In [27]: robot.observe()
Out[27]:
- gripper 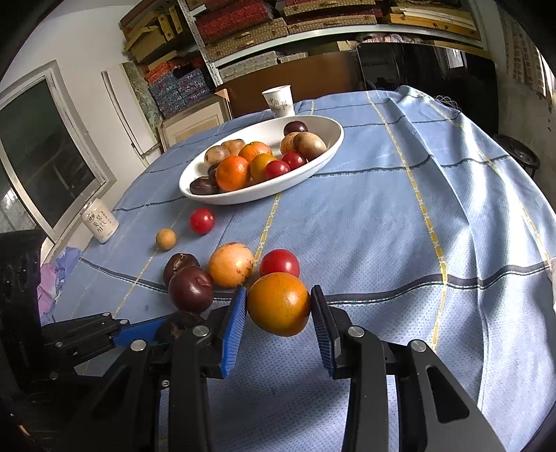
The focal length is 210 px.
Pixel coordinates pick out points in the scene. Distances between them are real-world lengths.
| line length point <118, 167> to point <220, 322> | 1611 mm |
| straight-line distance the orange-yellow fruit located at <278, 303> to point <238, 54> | 1483 mm |
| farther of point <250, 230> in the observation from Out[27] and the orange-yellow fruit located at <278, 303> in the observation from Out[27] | point <250, 230> in the observation from Out[27] |
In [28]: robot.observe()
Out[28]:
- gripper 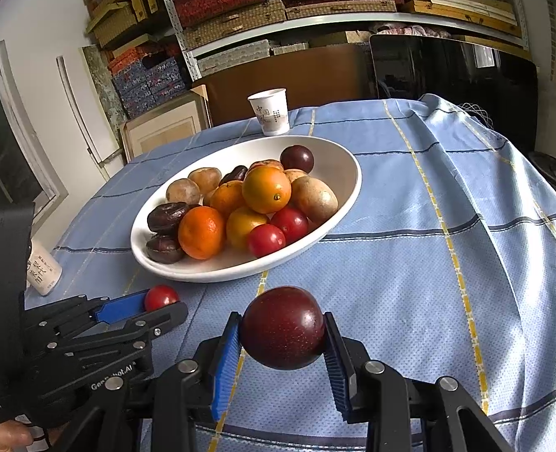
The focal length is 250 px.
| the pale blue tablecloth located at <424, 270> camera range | 170 mm |
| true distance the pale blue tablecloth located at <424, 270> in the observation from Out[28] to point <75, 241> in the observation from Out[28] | 554 mm |
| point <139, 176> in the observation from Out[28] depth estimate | 527 mm |
